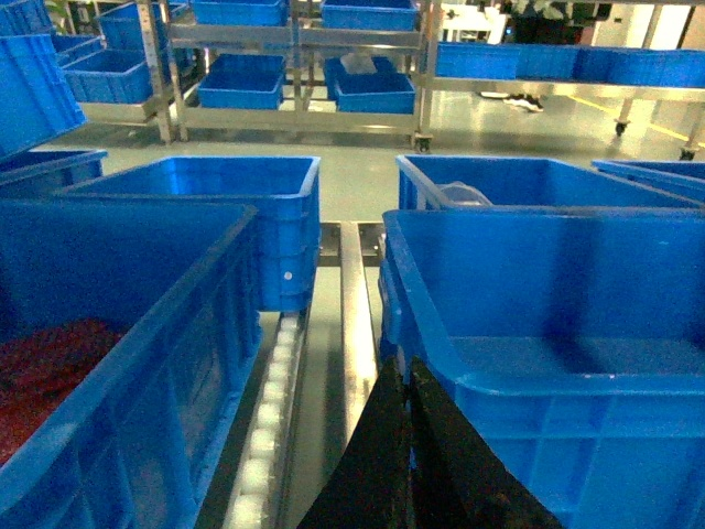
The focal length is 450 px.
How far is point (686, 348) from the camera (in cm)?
54.7
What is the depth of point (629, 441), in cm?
21.5
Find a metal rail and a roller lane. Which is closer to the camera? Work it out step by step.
Metal rail: pixel (355, 320), depth ≈ 59.5 cm
Roller lane: pixel (270, 431), depth ≈ 40.7 cm
Depths: 40.7 < 59.5
Closer to the camera: roller lane
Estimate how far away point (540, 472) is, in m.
0.219
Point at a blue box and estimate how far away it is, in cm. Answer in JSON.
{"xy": [122, 365], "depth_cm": 20.7}
